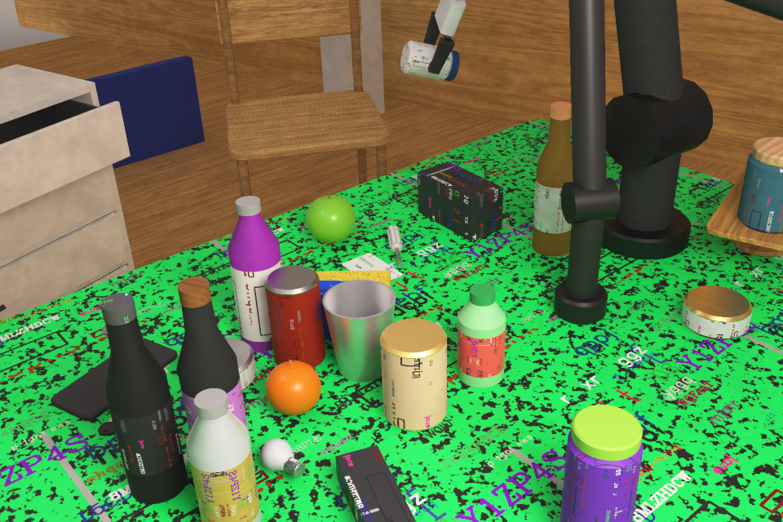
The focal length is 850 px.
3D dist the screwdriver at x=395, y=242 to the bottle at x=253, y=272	321 mm
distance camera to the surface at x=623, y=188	1278 mm
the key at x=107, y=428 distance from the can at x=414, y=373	366 mm
